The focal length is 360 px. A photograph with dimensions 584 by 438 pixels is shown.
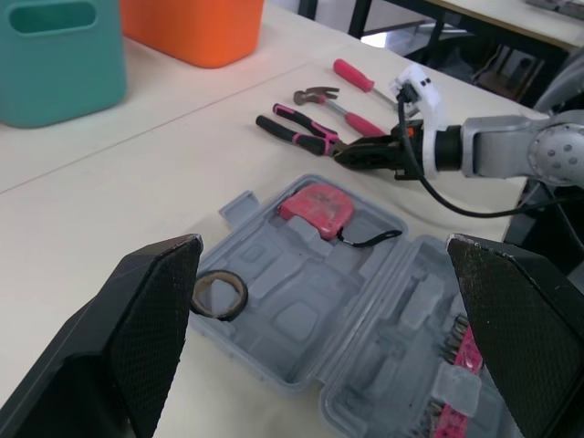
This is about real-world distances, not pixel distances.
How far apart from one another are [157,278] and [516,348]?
2.91 inches

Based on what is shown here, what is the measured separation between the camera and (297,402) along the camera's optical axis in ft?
0.763

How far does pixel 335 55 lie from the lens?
0.675 meters

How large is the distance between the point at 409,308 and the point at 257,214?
15.0 centimetres

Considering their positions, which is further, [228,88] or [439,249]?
[228,88]

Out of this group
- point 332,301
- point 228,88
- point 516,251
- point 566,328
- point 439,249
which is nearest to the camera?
point 566,328

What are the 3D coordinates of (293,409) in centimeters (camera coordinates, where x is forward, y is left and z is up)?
(22.9, 0.0, -12.3)

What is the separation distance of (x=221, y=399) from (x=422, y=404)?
13.5 centimetres

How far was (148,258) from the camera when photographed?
0.073m

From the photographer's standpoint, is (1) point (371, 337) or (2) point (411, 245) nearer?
(1) point (371, 337)

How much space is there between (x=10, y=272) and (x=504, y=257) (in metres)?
0.322

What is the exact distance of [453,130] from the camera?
1.193 ft

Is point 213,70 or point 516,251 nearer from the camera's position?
point 516,251

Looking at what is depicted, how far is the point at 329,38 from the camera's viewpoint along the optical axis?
741 millimetres

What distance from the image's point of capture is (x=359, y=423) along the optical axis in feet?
0.697

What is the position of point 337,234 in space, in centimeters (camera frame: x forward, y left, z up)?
(33.4, -4.0, -1.6)

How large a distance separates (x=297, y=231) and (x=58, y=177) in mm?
237

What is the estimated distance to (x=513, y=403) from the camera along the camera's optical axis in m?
0.074

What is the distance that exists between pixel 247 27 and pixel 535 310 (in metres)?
0.597

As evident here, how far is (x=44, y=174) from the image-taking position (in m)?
0.345

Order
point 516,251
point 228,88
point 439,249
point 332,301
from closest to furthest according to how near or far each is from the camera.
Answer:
point 516,251 < point 332,301 < point 439,249 < point 228,88

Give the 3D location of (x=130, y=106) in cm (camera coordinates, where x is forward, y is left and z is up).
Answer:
(44.9, 20.5, 14.0)

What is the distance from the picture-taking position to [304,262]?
310 millimetres
